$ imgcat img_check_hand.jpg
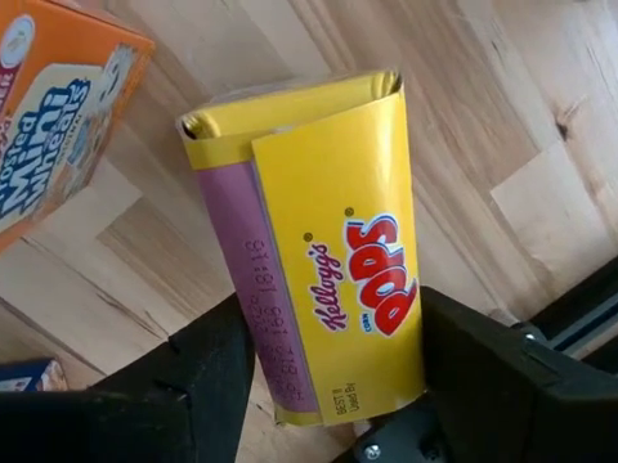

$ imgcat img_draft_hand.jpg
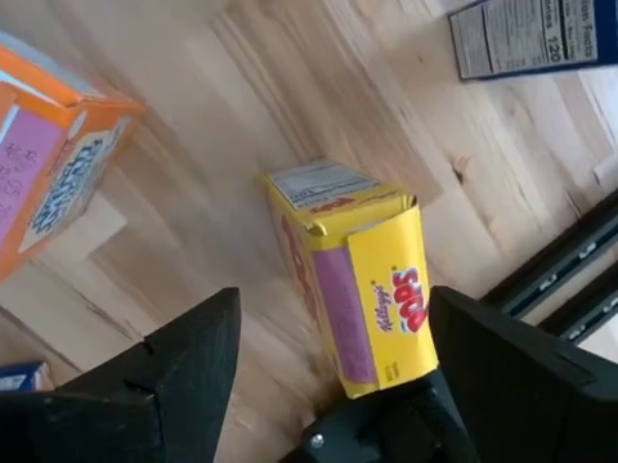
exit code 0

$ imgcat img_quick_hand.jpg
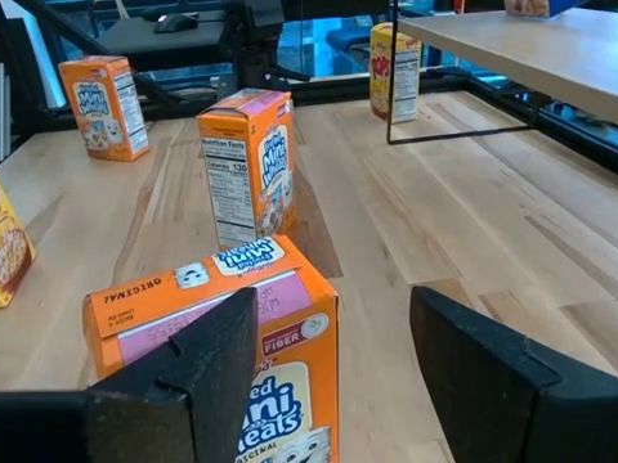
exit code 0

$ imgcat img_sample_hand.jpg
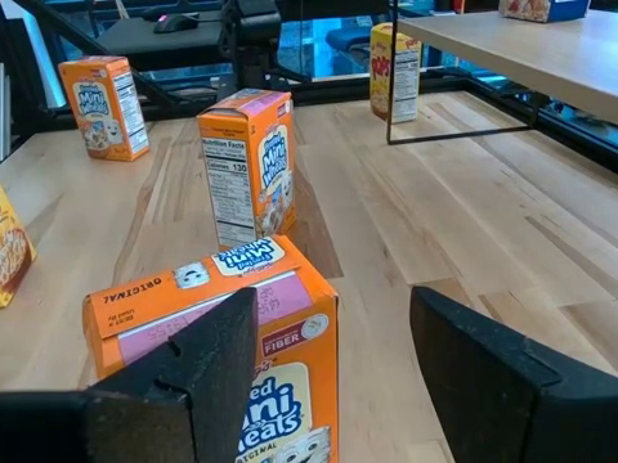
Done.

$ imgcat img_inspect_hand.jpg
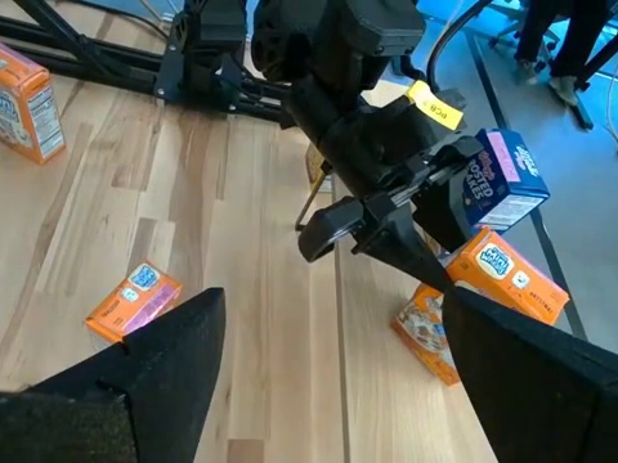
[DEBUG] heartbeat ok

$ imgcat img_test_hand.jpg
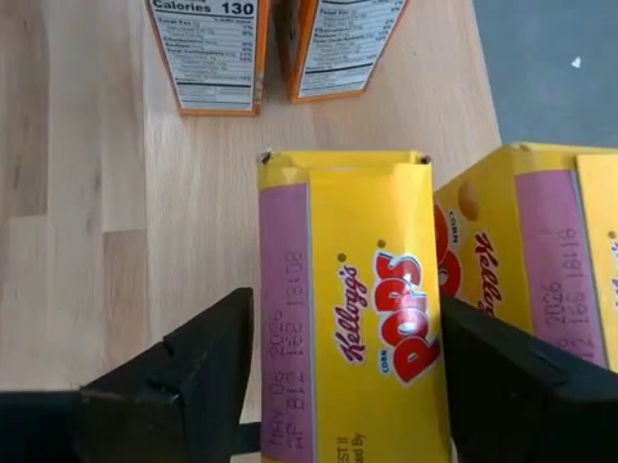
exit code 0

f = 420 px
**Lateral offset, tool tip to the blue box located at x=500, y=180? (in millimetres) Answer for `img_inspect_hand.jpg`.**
right by 154mm

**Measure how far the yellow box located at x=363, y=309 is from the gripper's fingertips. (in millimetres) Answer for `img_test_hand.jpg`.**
25mm

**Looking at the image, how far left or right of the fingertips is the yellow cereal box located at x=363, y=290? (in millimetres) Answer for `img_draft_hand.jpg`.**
right by 11mm

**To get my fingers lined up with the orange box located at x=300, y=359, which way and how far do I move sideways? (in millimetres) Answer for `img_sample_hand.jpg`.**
left by 11mm

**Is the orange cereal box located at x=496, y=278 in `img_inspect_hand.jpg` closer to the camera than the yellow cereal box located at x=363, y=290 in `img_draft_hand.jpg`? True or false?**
false

